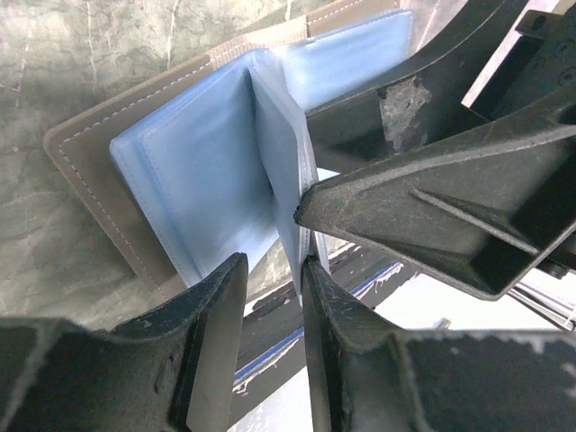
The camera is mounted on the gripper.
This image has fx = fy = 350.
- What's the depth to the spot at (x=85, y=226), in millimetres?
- Roughly 119 millimetres.
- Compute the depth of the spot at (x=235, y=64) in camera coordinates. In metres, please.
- Roughly 0.125 metres.
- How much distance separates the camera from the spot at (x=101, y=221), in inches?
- Roughly 4.8 inches.
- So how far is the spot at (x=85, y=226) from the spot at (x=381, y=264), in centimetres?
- Roughly 27.0 centimetres.
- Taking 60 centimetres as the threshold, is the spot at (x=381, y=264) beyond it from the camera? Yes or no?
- No.
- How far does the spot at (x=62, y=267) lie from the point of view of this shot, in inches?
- Roughly 4.7 inches.
